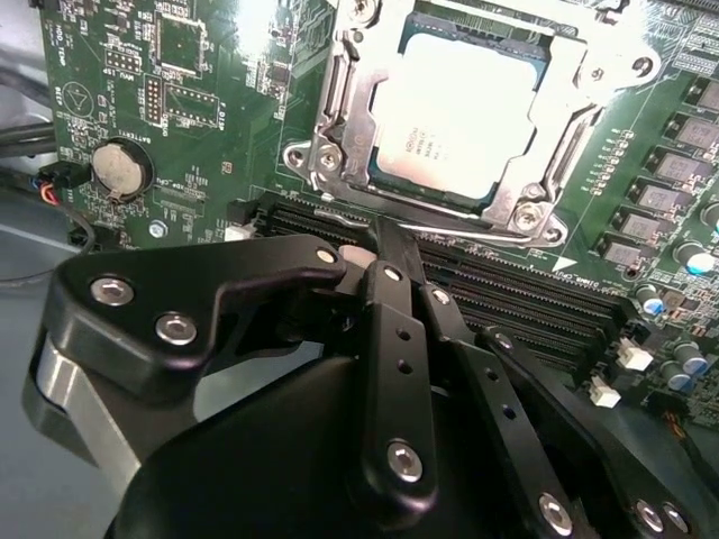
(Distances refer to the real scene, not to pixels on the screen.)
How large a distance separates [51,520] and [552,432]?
0.396 feet

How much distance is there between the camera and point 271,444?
65 millimetres

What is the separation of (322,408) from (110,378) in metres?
0.033

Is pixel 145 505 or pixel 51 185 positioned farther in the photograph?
pixel 51 185

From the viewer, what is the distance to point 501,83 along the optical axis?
130mm

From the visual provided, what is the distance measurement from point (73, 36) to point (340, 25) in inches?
3.81

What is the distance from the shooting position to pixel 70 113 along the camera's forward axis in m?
0.168

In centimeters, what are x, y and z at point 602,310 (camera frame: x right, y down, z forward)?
(9.1, 1.6, 16.5)

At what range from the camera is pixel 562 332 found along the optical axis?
173 mm

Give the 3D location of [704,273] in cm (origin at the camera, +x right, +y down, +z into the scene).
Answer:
(12.2, 0.2, 15.4)

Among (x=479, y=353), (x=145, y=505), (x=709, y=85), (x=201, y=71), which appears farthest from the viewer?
(x=201, y=71)

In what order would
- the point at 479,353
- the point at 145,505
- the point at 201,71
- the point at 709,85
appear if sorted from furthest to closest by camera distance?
the point at 201,71
the point at 709,85
the point at 479,353
the point at 145,505

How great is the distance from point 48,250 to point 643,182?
0.750 feet

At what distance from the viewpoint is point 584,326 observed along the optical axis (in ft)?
0.557

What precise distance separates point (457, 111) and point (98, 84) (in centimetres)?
12.9

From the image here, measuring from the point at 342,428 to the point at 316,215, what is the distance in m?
0.105

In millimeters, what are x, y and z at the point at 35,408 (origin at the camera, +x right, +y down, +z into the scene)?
(-55, 24, 75)

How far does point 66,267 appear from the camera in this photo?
0.229 feet

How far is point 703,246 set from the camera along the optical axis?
15.0 cm

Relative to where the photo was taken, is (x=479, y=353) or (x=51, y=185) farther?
(x=51, y=185)

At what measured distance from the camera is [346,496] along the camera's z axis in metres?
0.062

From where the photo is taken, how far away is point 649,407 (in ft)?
0.615

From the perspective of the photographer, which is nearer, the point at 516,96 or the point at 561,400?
the point at 561,400
